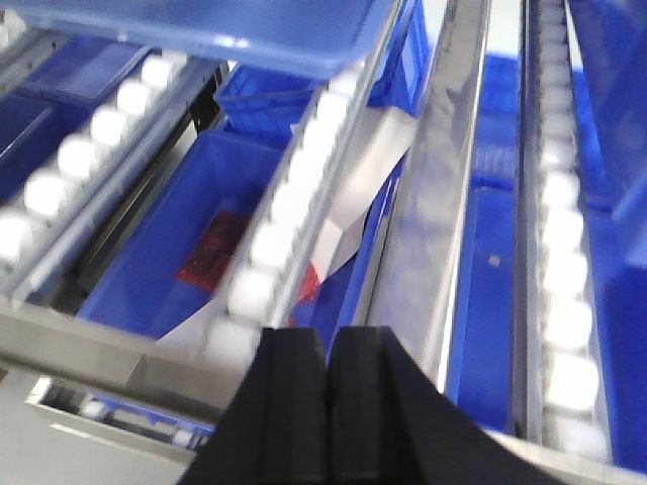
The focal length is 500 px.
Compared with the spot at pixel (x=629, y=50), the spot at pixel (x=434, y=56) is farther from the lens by 8.8 centimetres.
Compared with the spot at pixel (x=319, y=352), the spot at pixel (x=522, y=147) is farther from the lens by 30.4 centimetres.
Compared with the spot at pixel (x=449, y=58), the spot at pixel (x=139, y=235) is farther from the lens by 40.3 centimetres.
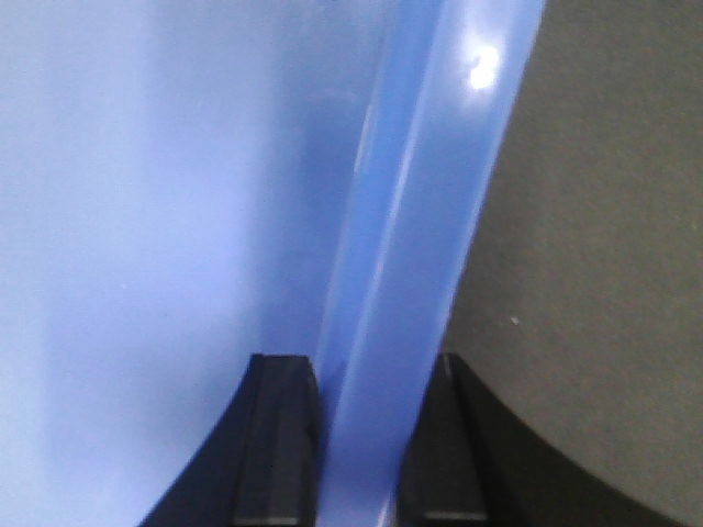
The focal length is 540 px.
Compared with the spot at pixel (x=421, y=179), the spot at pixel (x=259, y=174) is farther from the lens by 5.6 centimetres.
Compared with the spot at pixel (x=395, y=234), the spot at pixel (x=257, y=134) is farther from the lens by 5.2 centimetres.
